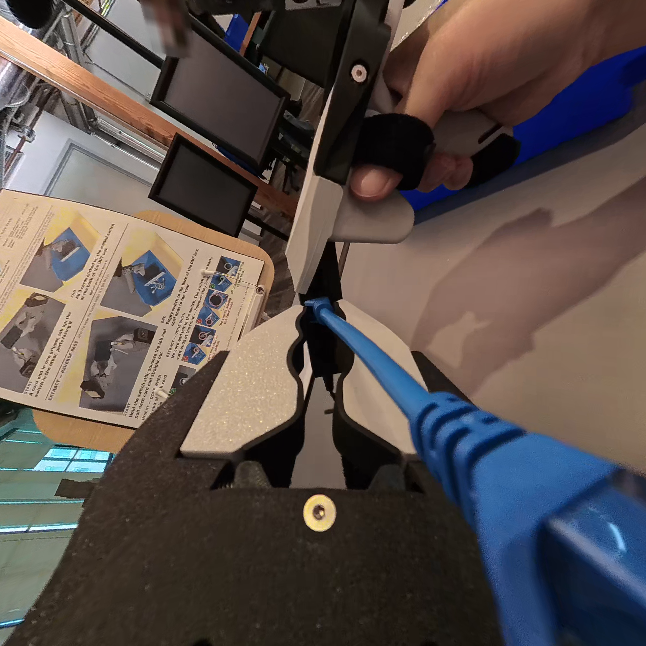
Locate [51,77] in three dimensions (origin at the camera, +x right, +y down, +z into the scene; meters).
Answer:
(-2.085, -1.885, 2.085)

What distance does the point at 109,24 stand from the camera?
134.6 cm

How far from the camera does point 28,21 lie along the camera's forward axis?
1270 mm

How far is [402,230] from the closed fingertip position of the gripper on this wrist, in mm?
58

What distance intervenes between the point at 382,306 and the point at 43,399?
46.0 centimetres

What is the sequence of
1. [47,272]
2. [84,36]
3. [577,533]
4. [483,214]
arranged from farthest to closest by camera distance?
[84,36]
[47,272]
[483,214]
[577,533]

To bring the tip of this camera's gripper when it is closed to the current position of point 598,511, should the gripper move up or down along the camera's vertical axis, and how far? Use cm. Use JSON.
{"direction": "down", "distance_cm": 3.0}

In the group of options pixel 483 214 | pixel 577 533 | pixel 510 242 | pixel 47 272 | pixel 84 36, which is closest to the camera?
pixel 577 533

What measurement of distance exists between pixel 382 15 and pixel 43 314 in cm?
49.3

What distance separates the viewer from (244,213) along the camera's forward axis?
1.068 m

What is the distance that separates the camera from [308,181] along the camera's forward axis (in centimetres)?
12.2

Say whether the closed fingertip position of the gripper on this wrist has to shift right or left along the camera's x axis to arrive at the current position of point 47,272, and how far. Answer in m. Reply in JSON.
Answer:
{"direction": "left", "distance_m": 0.387}

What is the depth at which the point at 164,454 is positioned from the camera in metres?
0.062

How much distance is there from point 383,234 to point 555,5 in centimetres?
9.6

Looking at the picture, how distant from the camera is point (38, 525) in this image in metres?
3.766

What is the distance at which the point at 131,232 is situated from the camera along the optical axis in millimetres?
399

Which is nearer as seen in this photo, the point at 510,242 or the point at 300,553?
the point at 300,553

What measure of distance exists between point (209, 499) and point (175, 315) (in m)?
0.399

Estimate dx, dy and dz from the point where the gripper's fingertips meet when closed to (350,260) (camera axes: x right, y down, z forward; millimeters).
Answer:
(52, -106, 355)

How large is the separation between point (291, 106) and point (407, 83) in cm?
611.9

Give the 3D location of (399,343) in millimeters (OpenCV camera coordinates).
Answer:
(29, 8, 101)

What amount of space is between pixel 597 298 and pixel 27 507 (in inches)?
259.93

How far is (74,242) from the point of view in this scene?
0.391m

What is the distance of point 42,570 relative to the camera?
3149 mm

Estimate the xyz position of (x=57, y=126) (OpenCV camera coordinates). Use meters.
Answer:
(-2.983, -2.213, 3.044)

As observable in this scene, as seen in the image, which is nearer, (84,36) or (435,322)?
(435,322)
